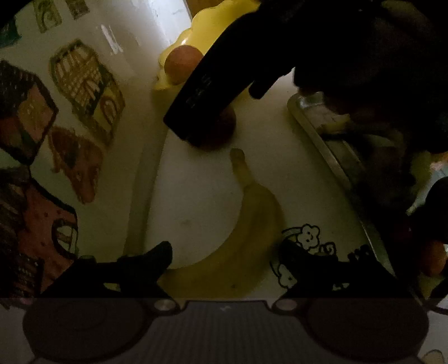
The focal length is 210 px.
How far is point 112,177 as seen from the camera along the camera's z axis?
165 millimetres

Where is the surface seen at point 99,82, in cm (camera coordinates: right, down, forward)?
(-12.2, -10.9, 15.5)

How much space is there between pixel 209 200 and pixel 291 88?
0.207 m

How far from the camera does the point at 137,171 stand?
203 millimetres

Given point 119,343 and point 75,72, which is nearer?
point 119,343

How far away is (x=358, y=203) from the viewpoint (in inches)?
5.80

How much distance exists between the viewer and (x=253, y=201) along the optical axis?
0.580ft

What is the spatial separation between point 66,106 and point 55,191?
68 mm

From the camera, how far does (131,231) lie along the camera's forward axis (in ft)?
0.580

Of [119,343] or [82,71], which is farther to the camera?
[82,71]

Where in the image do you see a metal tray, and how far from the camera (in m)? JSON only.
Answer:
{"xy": [330, 151], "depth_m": 0.181}

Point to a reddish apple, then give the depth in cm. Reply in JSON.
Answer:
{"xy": [224, 129], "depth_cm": 24.1}

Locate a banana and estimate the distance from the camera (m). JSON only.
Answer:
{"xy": [237, 232], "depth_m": 0.164}

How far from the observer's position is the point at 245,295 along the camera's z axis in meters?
0.142

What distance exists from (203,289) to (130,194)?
11.1cm

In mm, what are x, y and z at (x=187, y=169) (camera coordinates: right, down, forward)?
(-40, -26, 223)

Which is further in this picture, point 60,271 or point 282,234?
point 282,234

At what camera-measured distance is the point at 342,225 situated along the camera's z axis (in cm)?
15.0

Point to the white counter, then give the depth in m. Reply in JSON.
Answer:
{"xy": [196, 196], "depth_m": 0.202}

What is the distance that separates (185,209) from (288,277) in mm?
112

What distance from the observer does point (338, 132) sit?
0.193 meters
